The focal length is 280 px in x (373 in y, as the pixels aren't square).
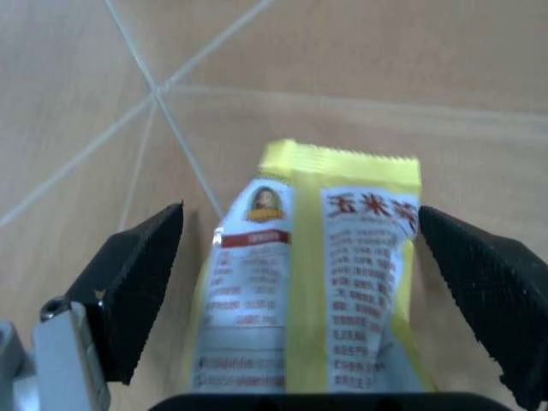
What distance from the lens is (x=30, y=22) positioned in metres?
0.187

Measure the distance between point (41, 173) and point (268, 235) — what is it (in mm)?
134

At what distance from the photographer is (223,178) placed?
0.457ft

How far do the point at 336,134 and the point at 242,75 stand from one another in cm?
5.9

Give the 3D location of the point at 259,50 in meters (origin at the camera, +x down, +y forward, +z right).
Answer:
(-0.067, 0.159, -0.006)

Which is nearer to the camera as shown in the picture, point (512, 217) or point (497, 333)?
point (497, 333)

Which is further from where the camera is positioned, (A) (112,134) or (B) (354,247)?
(A) (112,134)

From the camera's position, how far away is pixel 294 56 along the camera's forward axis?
15.5 cm

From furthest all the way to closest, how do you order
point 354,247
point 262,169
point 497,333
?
point 262,169 → point 354,247 → point 497,333

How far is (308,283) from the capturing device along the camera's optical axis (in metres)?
0.109

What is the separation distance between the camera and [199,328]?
11.2cm

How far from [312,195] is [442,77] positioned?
0.282 ft

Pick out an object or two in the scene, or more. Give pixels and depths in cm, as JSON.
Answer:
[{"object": "yellow-white wrapper", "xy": [308, 282], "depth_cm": 10.9}]

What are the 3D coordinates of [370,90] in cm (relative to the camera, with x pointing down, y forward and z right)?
(-4.6, 14.4, 5.2)

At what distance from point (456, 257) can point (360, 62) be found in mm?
91

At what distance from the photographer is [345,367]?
0.097 m

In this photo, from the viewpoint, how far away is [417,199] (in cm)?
12.0

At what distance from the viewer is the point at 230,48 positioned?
162 millimetres
